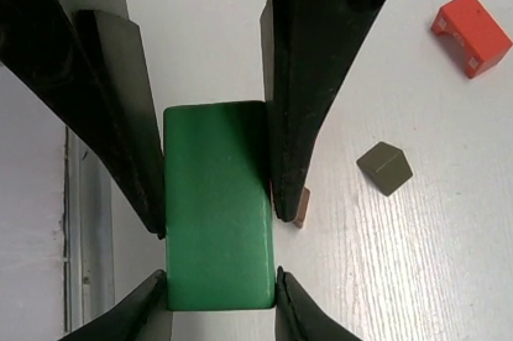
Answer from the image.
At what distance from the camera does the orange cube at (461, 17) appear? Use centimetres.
39.1 cm
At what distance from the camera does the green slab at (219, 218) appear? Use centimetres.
13.2 cm
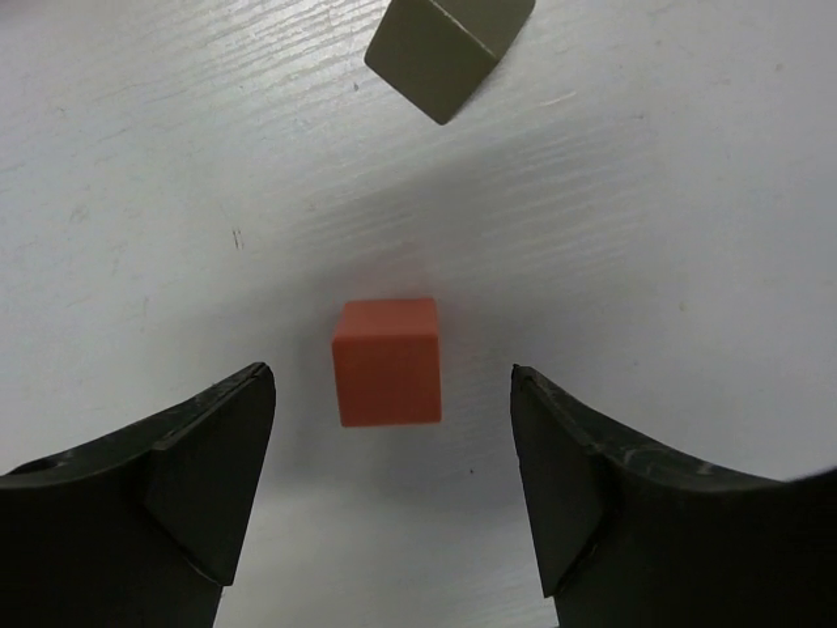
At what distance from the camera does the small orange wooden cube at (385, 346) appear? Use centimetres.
14.1 cm
